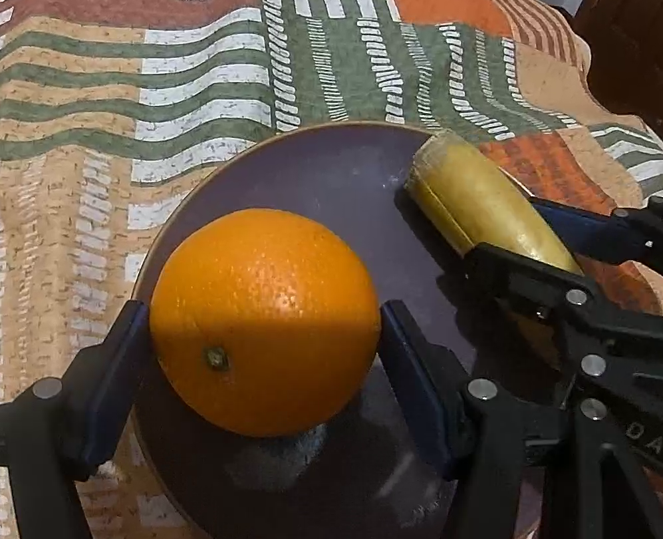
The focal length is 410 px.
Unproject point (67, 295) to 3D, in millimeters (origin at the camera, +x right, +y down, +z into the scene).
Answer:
(-94, 13, 126)

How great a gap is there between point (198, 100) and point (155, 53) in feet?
0.167

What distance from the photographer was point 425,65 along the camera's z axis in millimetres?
240

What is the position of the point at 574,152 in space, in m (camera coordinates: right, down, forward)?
(0.162, -0.067, 0.225)

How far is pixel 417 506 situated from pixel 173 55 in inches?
9.95

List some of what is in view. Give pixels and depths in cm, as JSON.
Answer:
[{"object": "striped patchwork blanket", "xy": [133, 39], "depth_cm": 19.0}, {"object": "dark purple plate", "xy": [320, 179], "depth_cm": 16.6}]

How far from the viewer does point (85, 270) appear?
13.6 cm

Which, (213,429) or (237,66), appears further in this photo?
(237,66)

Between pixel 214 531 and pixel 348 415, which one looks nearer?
pixel 214 531

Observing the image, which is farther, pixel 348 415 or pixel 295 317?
pixel 348 415

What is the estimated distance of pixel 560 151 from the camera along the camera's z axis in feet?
0.731

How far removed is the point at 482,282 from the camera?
0.145 m

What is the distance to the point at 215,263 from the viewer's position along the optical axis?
0.095 metres

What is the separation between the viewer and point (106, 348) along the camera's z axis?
0.084 m

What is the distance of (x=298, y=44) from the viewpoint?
0.223 metres

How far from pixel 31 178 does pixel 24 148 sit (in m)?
0.022

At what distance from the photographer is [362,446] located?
5.48 inches

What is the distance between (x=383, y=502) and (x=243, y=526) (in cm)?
5.0
